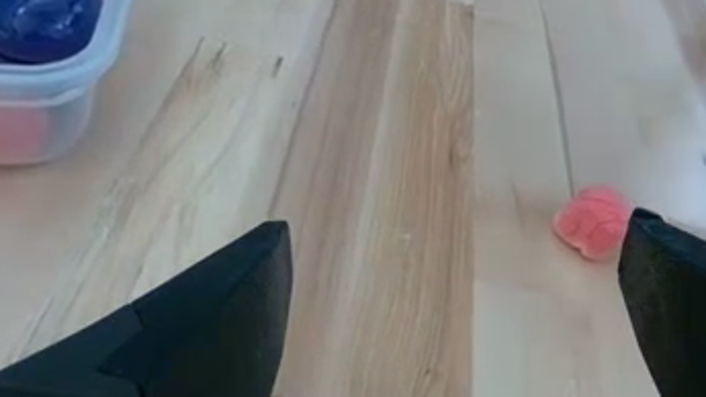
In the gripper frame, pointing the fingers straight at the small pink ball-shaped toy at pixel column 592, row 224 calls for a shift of 6.7 cm right and 6.5 cm down.
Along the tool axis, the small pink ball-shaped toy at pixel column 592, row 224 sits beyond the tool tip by 13.2 cm.
